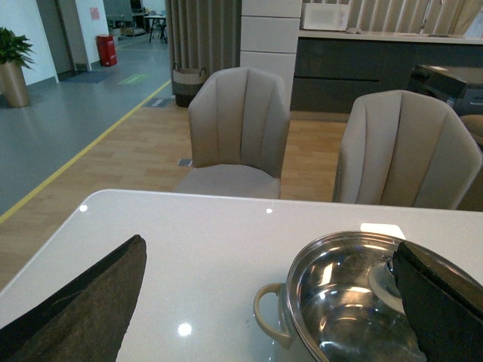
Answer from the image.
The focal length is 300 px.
Where's the pot seen at column 333, row 317 relative to the claw, left or right?
Right.
Ignoring left-right and up-down, how far ahead of the fingers along the gripper's axis is the pot seen at column 333, row 317? A rough figure will do.
19 centimetres.
